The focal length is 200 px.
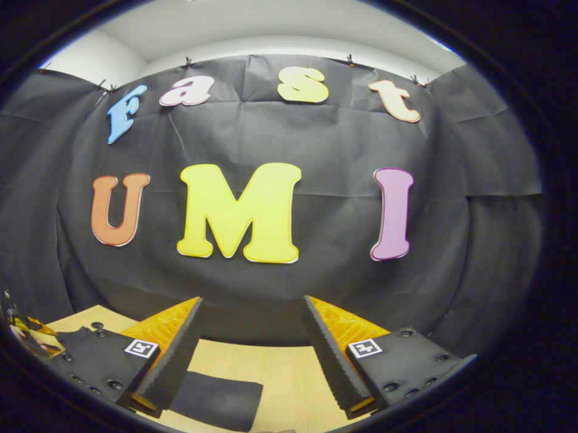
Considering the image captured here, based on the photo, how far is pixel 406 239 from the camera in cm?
54.7

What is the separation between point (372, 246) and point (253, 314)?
42.4 centimetres

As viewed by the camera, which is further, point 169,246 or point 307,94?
point 307,94

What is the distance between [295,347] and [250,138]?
0.81 m

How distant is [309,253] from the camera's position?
1.704ft

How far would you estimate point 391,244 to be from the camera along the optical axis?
53.3cm

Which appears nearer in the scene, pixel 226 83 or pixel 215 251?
pixel 215 251

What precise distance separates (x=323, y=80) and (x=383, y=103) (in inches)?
10.95

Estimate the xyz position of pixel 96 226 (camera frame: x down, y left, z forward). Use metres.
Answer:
(0.039, 0.730, 0.465)

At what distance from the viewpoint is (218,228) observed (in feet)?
1.67

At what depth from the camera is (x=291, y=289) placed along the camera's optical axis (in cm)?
51.2

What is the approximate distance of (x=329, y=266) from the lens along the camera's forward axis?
1.711 feet

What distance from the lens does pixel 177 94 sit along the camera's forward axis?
56.2 cm

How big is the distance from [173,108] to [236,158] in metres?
0.41

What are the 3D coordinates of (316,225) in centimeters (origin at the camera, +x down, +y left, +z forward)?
(2.7, -7.6, 52.8)

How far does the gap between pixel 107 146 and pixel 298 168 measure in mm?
774

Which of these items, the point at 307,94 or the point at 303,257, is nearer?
the point at 303,257

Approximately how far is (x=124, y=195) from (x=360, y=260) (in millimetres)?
833

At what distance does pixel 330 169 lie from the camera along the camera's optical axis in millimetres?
555

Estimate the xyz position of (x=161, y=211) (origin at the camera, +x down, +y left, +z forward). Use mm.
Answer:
(-19, 396, 510)

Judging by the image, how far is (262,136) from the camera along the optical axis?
0.56m
